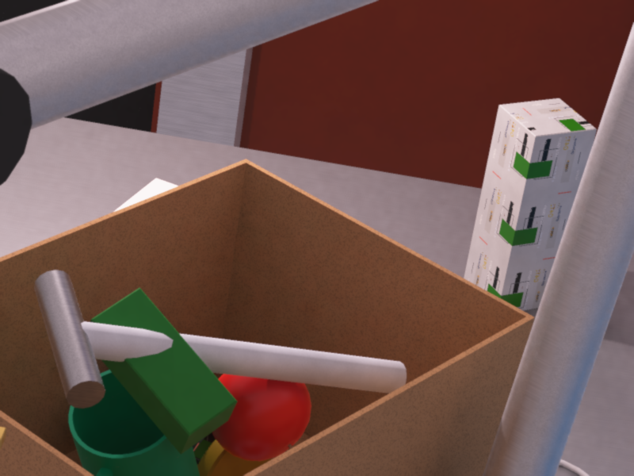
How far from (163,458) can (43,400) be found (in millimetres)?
190

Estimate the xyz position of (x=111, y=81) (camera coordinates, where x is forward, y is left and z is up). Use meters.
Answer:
(0.920, 0.094, 0.071)

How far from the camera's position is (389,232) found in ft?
6.754

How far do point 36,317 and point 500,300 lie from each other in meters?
0.355

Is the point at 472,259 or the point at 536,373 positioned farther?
the point at 472,259

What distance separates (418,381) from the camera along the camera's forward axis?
1429 millimetres

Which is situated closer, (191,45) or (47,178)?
(191,45)

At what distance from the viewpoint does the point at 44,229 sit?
197.0cm

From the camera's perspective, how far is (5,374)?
1.552 m

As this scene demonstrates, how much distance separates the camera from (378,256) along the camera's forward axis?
1608mm

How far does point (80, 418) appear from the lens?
4.858 ft

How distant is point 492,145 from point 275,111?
121.2 cm

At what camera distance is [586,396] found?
1847mm

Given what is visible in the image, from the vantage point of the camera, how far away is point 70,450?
166.1cm

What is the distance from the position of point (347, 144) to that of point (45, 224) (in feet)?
3.896

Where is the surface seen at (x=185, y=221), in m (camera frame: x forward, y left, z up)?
(1.646, 0.107, 0.013)

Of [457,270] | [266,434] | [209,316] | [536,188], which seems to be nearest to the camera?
[266,434]

